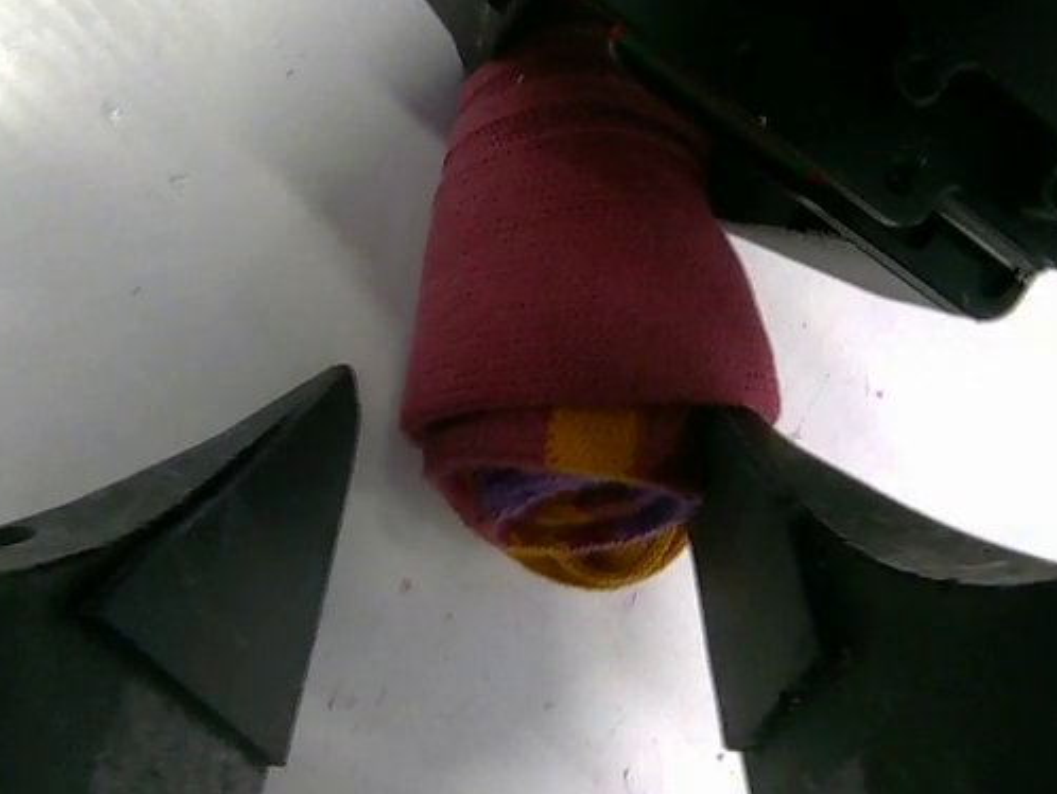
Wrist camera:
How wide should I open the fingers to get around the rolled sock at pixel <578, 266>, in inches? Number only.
2
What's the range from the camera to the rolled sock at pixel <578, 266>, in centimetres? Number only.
13
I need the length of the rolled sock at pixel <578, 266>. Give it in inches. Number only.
4
